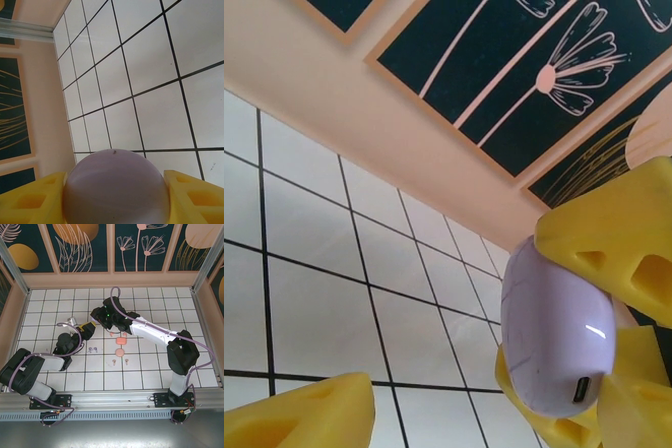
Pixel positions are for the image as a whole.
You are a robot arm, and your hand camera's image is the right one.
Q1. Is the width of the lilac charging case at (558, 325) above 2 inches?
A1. No

